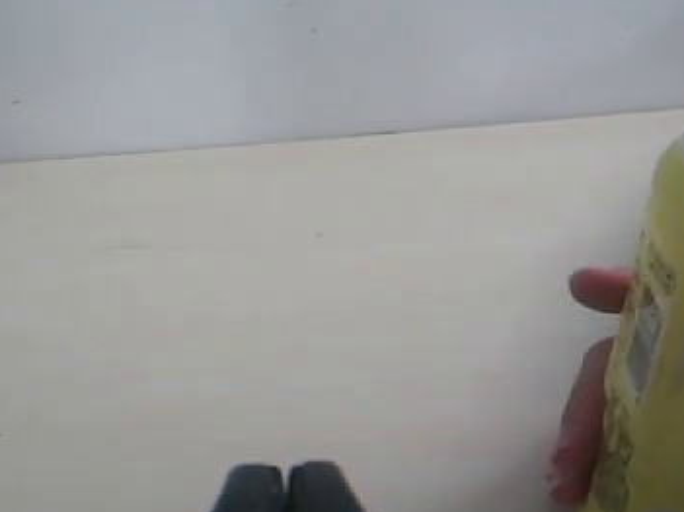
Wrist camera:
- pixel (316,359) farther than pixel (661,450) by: 16.8cm
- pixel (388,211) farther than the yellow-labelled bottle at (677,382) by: 31.3cm
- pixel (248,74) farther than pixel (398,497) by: 27.8cm
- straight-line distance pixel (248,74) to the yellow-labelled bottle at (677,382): 44.3cm
